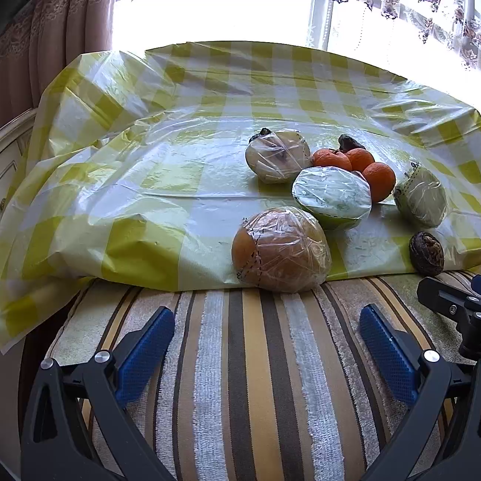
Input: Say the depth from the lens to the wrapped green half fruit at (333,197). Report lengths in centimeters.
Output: About 15.7 cm from the camera.
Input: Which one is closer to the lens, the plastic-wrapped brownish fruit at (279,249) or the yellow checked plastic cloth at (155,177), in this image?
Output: The plastic-wrapped brownish fruit is in front.
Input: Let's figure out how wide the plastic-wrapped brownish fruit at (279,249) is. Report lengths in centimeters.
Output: Close to 5.8 cm.
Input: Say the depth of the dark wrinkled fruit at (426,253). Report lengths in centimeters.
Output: Somewhere near 15.4 cm.
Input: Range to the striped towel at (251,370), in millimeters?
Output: Maybe 92 mm.
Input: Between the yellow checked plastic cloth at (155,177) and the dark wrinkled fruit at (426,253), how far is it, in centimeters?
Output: approx 25.8 cm
